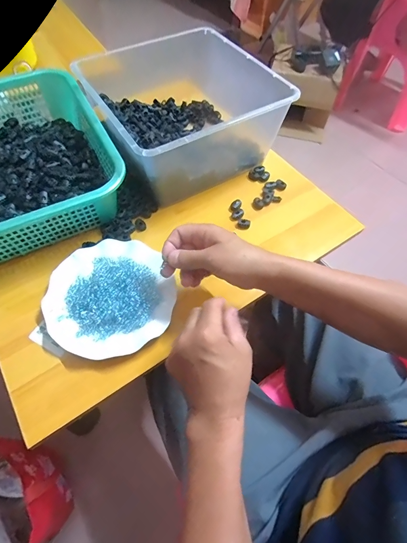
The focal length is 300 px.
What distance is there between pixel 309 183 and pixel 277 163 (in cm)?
8.1

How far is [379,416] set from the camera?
1.409ft

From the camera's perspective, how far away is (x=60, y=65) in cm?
83.3

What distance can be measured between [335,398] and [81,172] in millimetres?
551

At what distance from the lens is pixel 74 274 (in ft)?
1.50

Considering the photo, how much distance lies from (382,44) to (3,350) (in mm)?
1709

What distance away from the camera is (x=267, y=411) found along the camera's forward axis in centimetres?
46.9

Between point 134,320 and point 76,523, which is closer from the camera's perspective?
point 134,320

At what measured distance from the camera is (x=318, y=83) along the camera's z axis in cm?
131.1

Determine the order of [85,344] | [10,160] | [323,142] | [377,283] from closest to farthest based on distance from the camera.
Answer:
1. [377,283]
2. [85,344]
3. [10,160]
4. [323,142]

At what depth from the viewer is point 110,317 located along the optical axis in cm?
41.5

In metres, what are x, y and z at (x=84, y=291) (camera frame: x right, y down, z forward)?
(-0.171, 0.029, 0.431)

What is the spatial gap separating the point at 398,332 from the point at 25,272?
1.741ft

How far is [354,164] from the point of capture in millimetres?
1410

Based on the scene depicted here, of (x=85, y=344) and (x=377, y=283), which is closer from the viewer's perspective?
(x=377, y=283)

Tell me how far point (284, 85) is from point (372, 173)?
1.08m

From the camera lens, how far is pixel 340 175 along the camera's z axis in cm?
147.8

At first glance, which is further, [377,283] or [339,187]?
[339,187]

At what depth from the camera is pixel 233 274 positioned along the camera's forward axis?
36.1 cm

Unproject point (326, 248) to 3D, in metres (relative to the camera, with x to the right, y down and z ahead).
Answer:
(0.219, -0.041, 0.535)

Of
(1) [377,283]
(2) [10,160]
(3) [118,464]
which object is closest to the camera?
(1) [377,283]

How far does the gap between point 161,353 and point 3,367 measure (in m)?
0.21

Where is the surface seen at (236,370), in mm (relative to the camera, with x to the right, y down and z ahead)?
(33, 99, 302)
